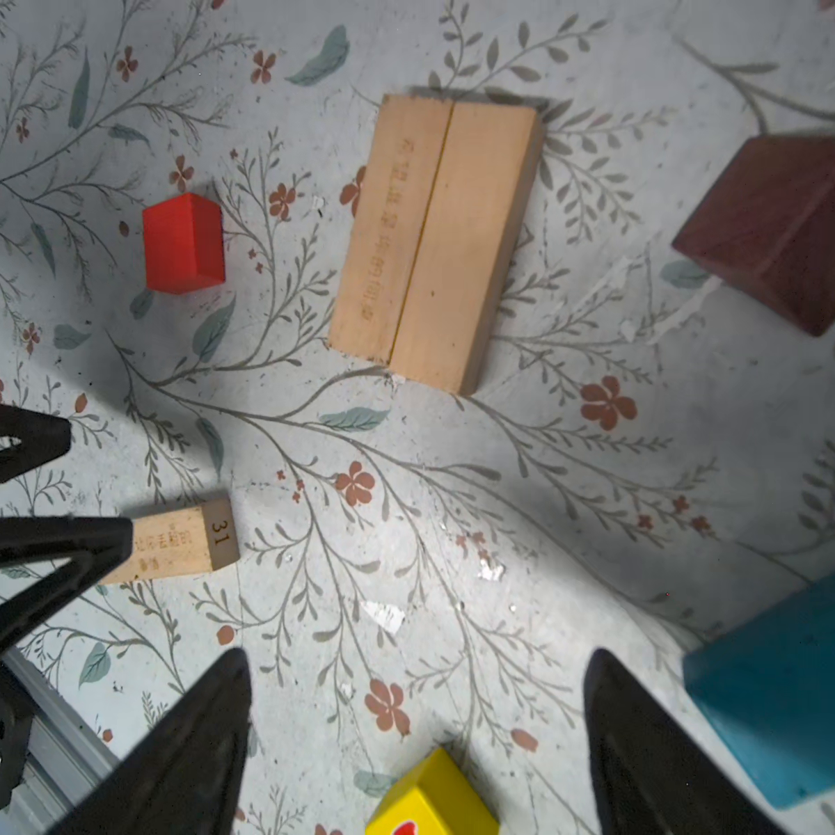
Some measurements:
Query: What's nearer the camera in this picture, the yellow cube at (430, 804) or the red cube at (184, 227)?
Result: the yellow cube
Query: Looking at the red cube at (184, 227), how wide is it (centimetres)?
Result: approx. 3.1 cm
